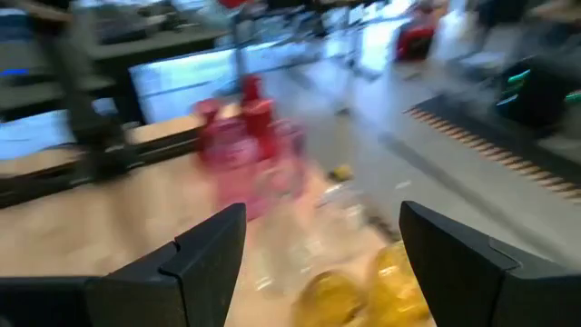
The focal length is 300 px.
Seen from the camera, the point at (x=566, y=118) lies further off than the point at (x=23, y=126) by about 134 cm.
The scene depth at the point at (x=289, y=180) is 37 cm.
Comparing the point at (x=80, y=153) and the point at (x=214, y=113), the smaller distance from the camera belongs to the point at (x=214, y=113).
The distance from the camera to the point at (x=427, y=262) is 9 cm.
distance from the point at (x=308, y=91) to the point at (x=427, y=262) is roughly 291 cm
The z-distance from the camera to the point at (x=308, y=91) is 290 cm.
